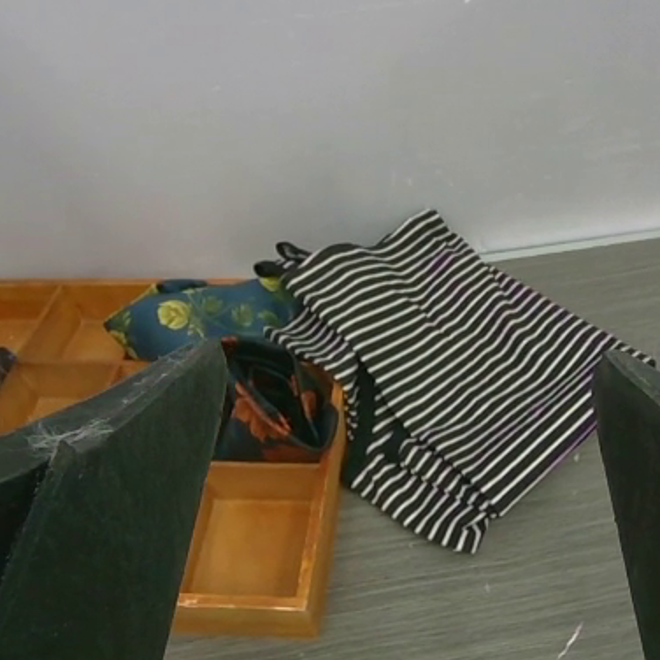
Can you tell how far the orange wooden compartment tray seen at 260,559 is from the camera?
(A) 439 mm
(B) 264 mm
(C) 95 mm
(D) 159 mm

A

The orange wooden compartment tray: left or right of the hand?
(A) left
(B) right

A

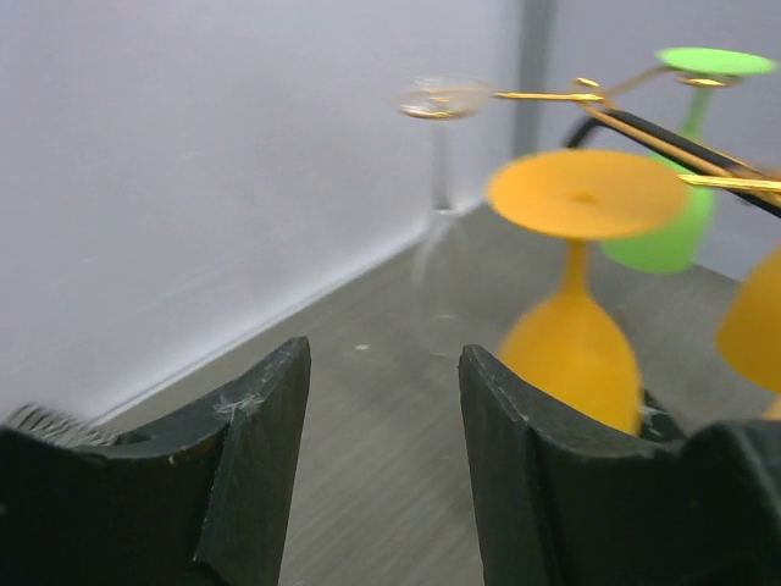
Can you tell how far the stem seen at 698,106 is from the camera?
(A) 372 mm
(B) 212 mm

A

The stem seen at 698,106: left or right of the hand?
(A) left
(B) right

B

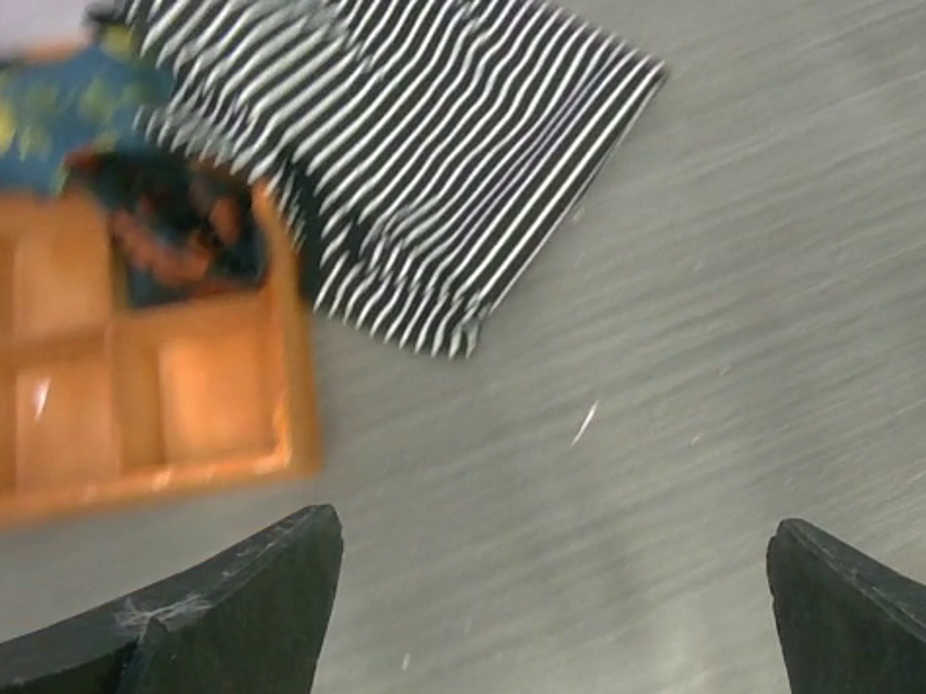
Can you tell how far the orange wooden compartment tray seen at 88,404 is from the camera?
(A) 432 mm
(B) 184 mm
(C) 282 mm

A

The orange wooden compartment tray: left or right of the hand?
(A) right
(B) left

B

